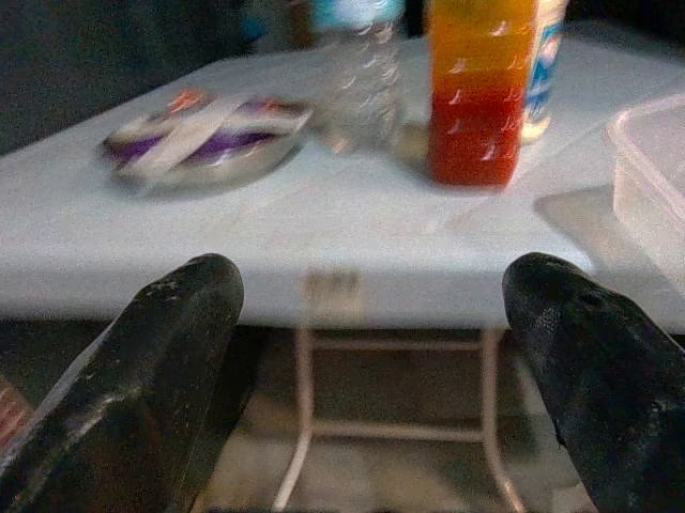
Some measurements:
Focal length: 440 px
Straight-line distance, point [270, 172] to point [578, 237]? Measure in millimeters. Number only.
192

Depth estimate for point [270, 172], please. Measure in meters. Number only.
0.297

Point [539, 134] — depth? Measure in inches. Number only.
11.4

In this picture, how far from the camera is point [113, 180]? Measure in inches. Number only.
12.6

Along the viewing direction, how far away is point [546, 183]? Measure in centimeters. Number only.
24.2

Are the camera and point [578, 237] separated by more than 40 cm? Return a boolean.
False

